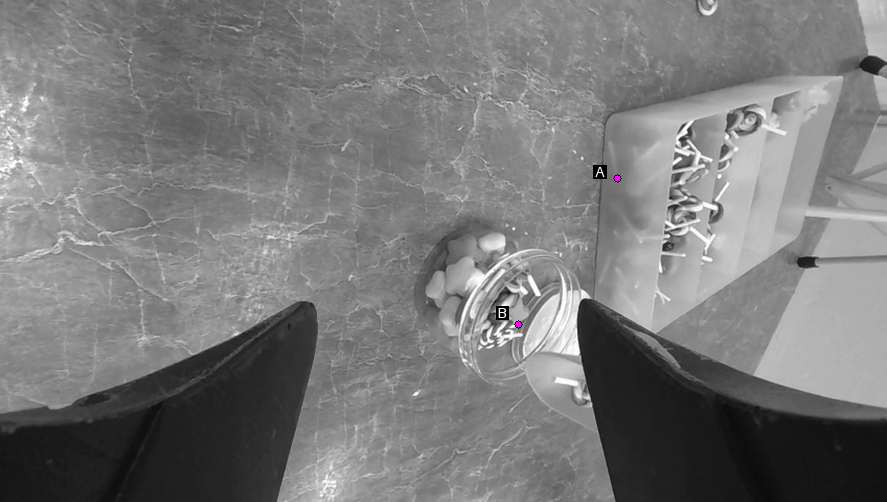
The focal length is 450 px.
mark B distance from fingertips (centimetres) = 16.0
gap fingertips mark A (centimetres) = 24.4
